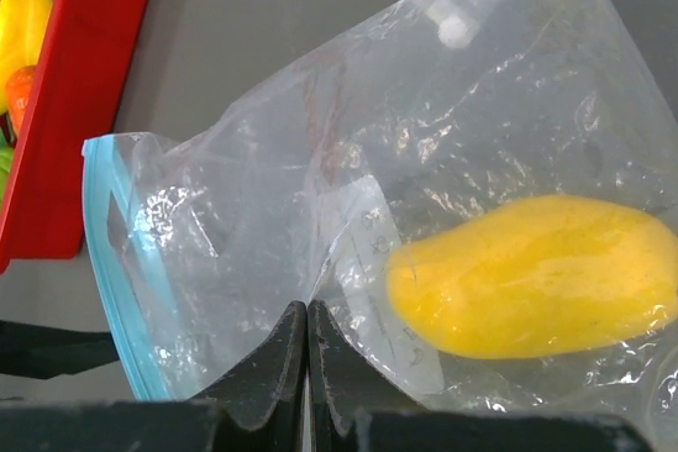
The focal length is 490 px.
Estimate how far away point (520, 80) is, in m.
0.234
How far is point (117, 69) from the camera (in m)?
0.421
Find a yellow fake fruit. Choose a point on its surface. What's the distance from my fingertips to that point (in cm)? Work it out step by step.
Where the fingertips would meet: pixel (307, 310), depth ≈ 14.9 cm
Yellow fake fruit: pixel (551, 274), depth ≈ 19.6 cm
Ahead = object depth - fingertip depth = 19.6 - 14.9 = 4.7 cm
Right of the fingertips ≈ 9.8 cm
Down from the fingertips ≈ -0.8 cm
Total distance = √(ahead² + right² + down²) = √(4.7² + 9.8² + (-0.8)²) = 10.9 cm
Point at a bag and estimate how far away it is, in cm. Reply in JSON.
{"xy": [477, 147], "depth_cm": 24.2}
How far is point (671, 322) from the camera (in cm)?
18.7
